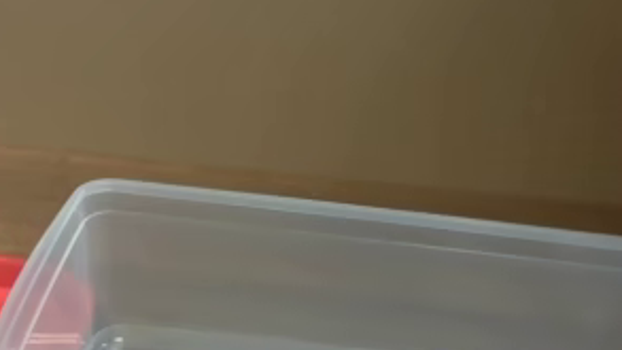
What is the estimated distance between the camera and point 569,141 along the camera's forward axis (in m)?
0.646

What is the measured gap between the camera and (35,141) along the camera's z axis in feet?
1.941

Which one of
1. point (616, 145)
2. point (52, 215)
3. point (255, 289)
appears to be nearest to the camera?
point (255, 289)

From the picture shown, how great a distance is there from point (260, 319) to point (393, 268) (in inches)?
2.97

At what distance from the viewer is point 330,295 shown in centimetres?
36.4

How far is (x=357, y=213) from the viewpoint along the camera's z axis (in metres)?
0.349

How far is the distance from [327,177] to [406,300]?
0.275 m

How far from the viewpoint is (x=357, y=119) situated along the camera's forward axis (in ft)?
2.020

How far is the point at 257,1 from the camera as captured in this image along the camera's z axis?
22.14 inches

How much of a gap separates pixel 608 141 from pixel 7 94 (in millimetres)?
528

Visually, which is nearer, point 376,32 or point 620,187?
point 376,32

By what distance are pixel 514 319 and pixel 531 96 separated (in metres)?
0.298

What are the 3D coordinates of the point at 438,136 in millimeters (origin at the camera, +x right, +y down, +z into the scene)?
(109, -33, 631)

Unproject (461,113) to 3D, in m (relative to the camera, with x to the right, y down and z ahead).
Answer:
(0.127, -0.053, 0.624)

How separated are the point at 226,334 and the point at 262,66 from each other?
0.912 ft

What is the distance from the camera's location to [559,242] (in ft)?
1.185

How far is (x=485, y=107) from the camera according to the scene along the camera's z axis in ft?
2.045

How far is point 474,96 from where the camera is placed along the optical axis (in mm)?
619

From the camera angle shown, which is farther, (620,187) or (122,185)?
(620,187)

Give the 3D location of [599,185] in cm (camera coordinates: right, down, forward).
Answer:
(25.7, 1.0, 66.8)

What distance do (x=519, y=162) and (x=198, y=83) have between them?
11.57 inches

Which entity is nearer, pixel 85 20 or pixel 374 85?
pixel 85 20

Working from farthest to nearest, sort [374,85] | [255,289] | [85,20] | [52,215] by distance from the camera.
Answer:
[374,85]
[85,20]
[52,215]
[255,289]
